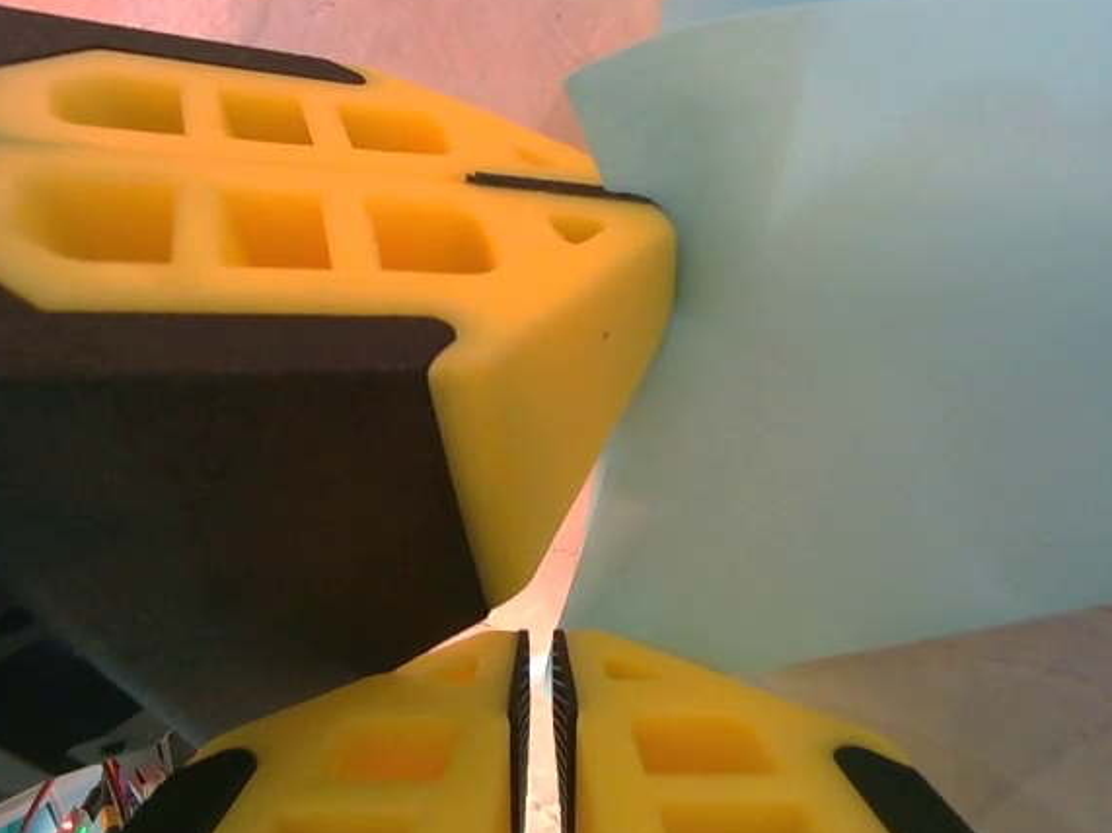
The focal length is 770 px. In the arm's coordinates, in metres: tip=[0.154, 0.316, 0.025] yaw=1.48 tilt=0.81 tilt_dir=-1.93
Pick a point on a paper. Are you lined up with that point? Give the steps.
Paper: pixel (890, 434)
Going straight down, the gripper lands at: (627, 612)
Offset right in the picture ≈ 0.031 m
Offset up in the picture ≈ 0.032 m
Picture right, in the arm's axes = (cos(yaw), sin(yaw)) = (cos(1.48), sin(1.48)) = (0.091, 0.996)
Picture up, in the arm's axes = (-sin(yaw), cos(yaw)) = (-0.996, 0.091)
Move = offset right · picture right + offset up · picture up = 0.031 · (0.091, 0.996) + 0.032 · (-0.996, 0.091) = (-0.029, 0.034) m
Target = tip + move = (0.154, 0.316) + (-0.029, 0.034) = (0.125, 0.350) m
Distance to move = √((-0.029)² + 0.034²) = 0.045 m
Lined up (within 0.02 m)? 0.045 ≥ 0.02, so no
